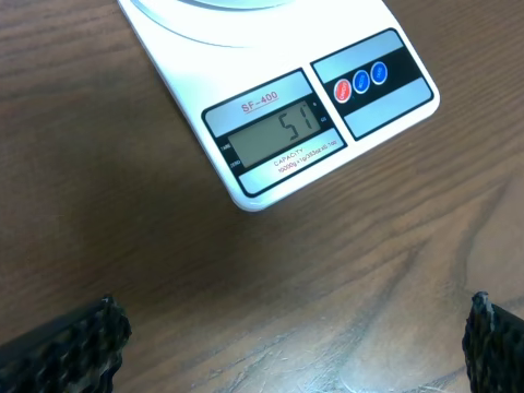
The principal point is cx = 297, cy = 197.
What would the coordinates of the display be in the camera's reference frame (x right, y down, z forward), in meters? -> (-0.011, -0.038, 0.202)
